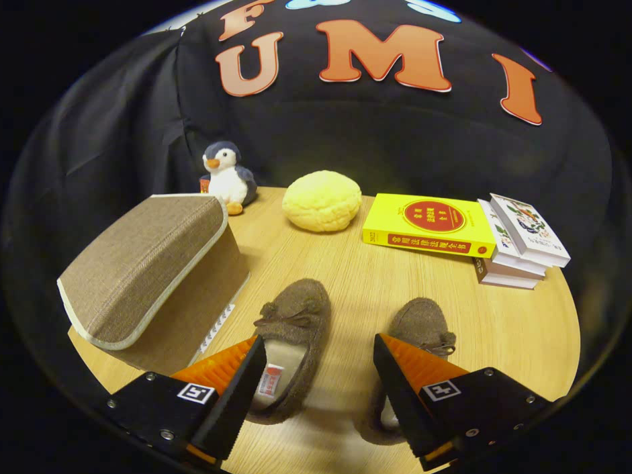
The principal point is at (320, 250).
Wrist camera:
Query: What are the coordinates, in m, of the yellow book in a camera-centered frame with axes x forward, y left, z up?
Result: 0.393, -0.209, 0.057
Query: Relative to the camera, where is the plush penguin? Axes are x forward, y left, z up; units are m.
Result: 0.520, 0.251, 0.228
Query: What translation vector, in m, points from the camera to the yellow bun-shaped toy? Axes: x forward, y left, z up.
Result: 0.426, -0.001, 0.113
